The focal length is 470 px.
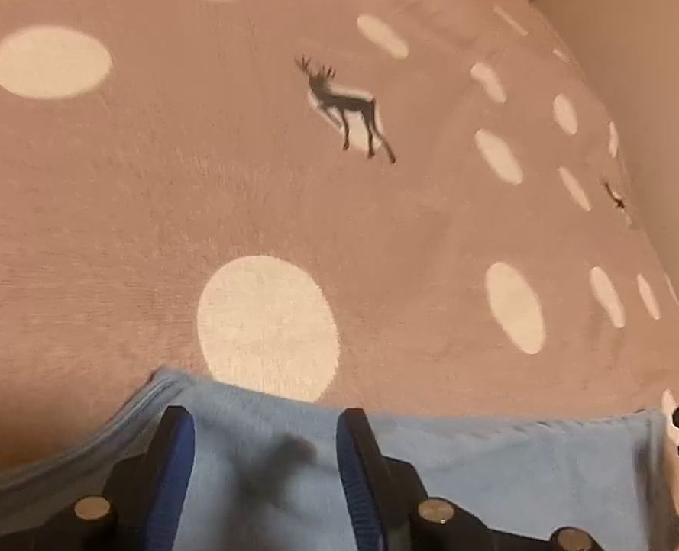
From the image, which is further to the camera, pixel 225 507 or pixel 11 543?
pixel 225 507

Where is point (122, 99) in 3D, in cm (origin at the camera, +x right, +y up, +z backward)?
(-10.9, 9.3, -21.1)

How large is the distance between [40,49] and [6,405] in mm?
196

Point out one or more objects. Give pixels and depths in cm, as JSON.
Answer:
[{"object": "brown blanket", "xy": [134, 201], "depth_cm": 18.5}]

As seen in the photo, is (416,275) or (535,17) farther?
(535,17)

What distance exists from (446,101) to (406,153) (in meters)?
0.15

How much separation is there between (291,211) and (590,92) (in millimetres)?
819

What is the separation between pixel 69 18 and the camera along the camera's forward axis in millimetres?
221

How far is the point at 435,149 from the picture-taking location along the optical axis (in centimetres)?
36.9

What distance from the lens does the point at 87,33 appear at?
0.22 metres

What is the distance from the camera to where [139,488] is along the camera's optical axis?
0.258ft

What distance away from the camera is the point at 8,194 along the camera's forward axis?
0.496ft

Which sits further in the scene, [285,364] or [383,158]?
[383,158]

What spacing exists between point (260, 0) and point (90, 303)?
0.33m

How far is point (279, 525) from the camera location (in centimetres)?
14.5

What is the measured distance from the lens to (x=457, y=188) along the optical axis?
1.166ft

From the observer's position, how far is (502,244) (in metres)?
0.35

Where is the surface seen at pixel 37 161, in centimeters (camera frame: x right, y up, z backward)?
(-12.7, 5.1, -16.6)
